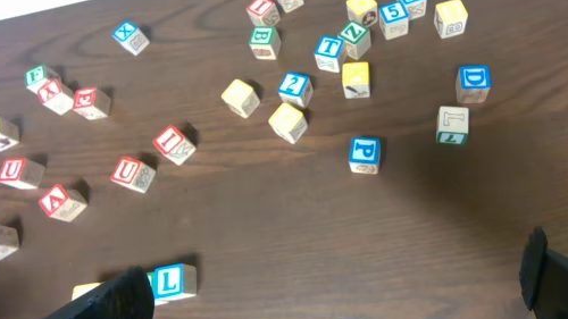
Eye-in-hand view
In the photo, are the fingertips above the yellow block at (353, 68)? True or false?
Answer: False.
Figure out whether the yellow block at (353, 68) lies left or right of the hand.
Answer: Easy: right.
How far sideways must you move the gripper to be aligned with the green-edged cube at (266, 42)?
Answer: Probably 8.3 centimetres left.
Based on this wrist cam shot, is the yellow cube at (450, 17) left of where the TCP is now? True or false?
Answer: false
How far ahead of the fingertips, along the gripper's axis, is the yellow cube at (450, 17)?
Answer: Still 39.7 centimetres.
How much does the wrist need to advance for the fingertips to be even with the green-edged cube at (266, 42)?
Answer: Looks like 41.1 centimetres.
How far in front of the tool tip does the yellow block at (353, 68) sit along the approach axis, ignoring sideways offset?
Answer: Roughly 36.1 centimetres ahead of the tips.
